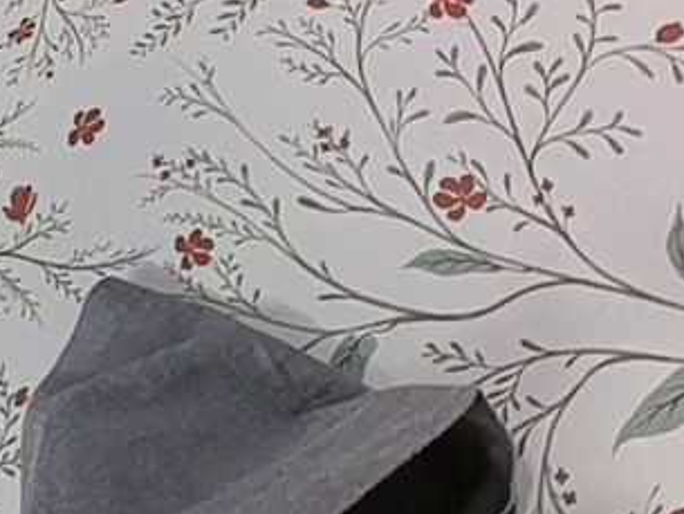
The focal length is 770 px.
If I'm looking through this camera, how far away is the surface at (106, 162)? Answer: roughly 27.6 centimetres
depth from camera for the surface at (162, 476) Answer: roughly 19.7 centimetres
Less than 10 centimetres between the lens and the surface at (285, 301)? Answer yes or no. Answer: no
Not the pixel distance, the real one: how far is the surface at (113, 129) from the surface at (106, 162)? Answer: roughly 1.4 centimetres
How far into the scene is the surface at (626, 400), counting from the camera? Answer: roughly 20.8 centimetres
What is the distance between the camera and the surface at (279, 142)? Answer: roughly 26.0 centimetres
